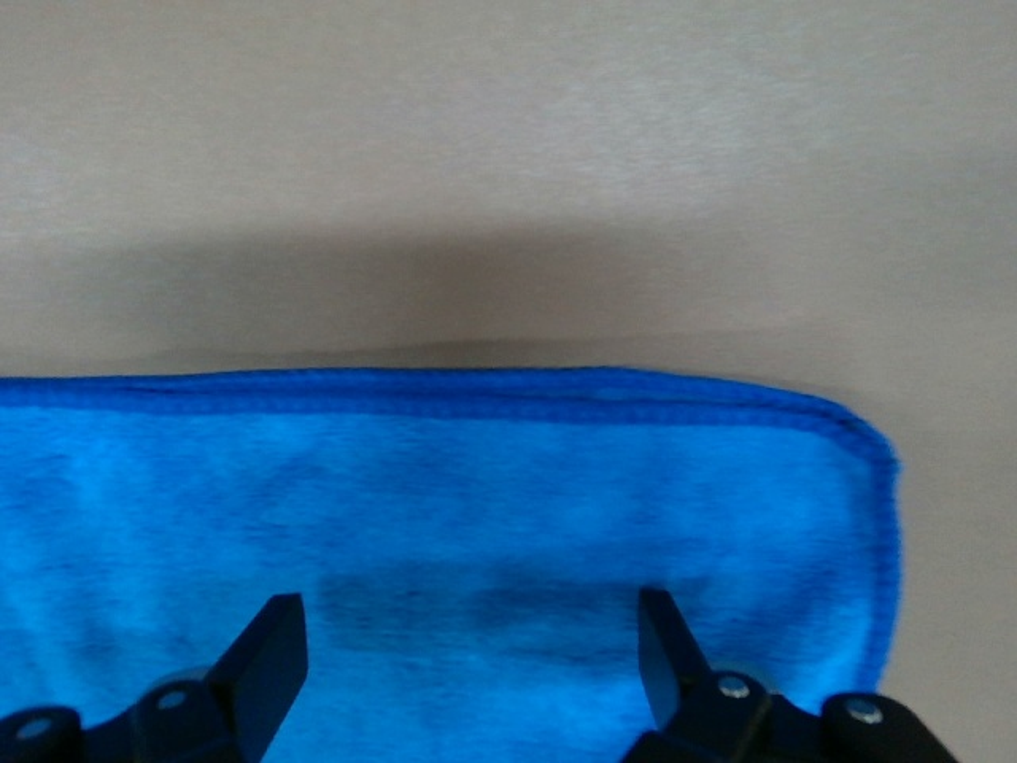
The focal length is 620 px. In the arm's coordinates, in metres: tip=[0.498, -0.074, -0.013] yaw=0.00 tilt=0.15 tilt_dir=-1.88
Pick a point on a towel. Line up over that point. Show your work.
Towel: at (467, 525)
Going straight down, the gripper lands at: (472, 607)
Gap right in the picture ≈ 0.001 m
Gap up in the picture ≈ 0.029 m
Picture right, in the arm's axes = (cos(yaw), sin(yaw)) = (cos(0.00), sin(0.00)) = (1.000, 0.000)
Picture up, in the arm's axes = (-sin(yaw), cos(yaw)) = (0.000, 1.000)
Move = gap right · picture right + gap up · picture up = 0.001 · (1.000, 0.000) + 0.029 · (0.000, 1.000) = (0.001, 0.029) m
Goal = tip + move = (0.498, -0.074) + (0.001, 0.029) = (0.499, -0.045) m
Length of the move = √(0.001² + 0.029²) = 0.029 m
Lined up before moving (within 0.02 m)? 0.029 ≥ 0.02, so no
